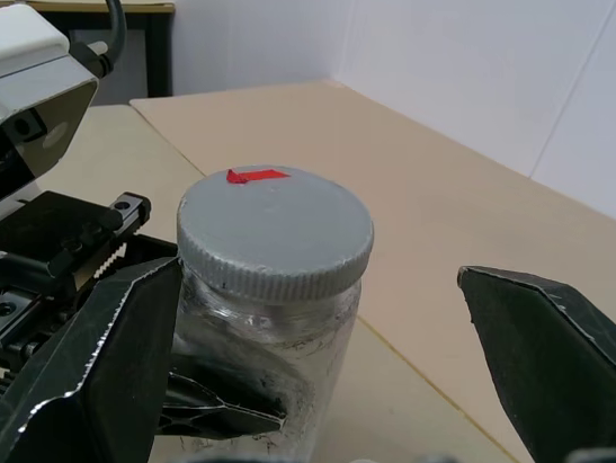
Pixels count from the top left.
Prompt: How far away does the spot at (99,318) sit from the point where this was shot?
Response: About 6.6 cm from the camera.

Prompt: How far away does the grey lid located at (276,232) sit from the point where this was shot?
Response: About 10.3 cm from the camera.

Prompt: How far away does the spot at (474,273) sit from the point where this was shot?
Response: About 9.7 cm from the camera.

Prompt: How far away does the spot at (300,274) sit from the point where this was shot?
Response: About 9.3 cm from the camera.

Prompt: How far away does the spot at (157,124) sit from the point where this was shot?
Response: About 57.0 cm from the camera.

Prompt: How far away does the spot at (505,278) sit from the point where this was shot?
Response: About 8.6 cm from the camera.

